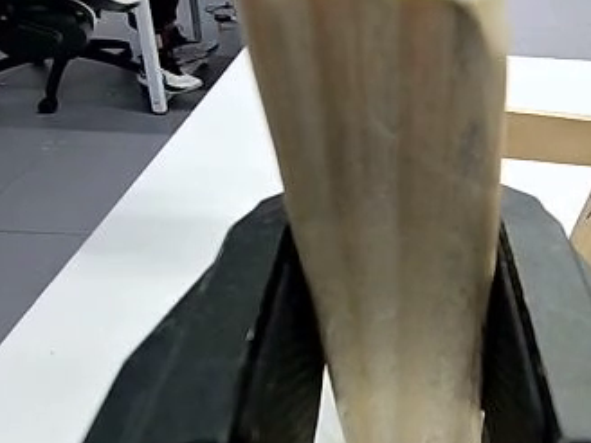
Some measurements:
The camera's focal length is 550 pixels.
[INFO] the surface at (49, 4) depth: 360 mm
[INFO] straight-line distance the surface at (49, 4) to the surface at (433, 227): 369 mm
[INFO] deeper of the surface at (433, 227) and the surface at (17, 332): the surface at (17, 332)
[INFO] estimated depth of the surface at (438, 402): 81 mm
[INFO] the surface at (550, 224) range from camera: 70 mm
[INFO] range to the surface at (199, 283): 73 mm
